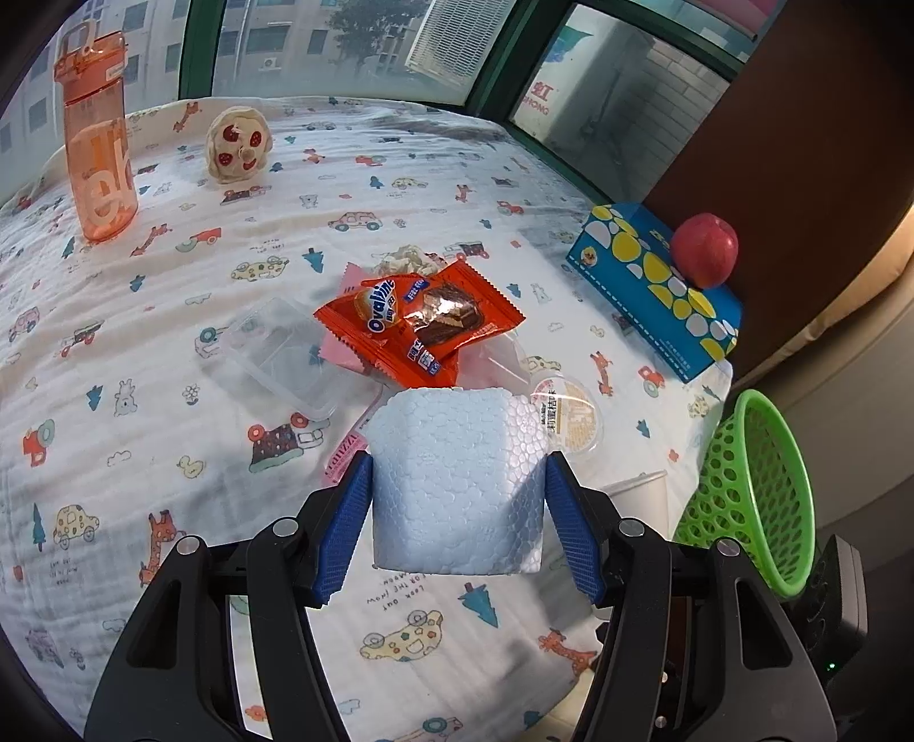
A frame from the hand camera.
Input: If the image were rotated by two quarter turns, would the green basket located at (x=737, y=498) sit on the right or left?
Output: left
Input: Suppose a person claims the white foam block located at (x=458, y=488) is closer to the lens than the red snack package. Is that person wrong or right?
Output: right
